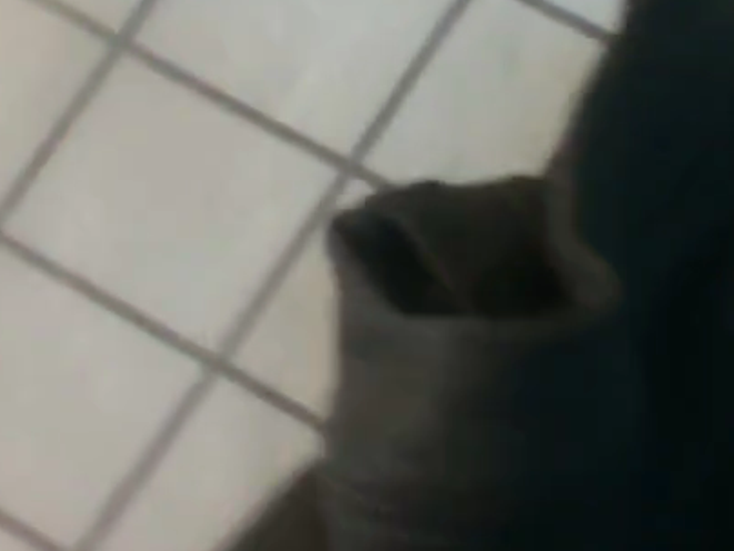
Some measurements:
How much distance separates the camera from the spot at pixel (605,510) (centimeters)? 21.5 cm
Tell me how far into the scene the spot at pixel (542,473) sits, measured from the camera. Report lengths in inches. 8.1 in
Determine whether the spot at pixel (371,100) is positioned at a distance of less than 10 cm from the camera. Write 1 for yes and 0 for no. 0
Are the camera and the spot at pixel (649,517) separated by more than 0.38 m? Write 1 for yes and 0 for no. 0
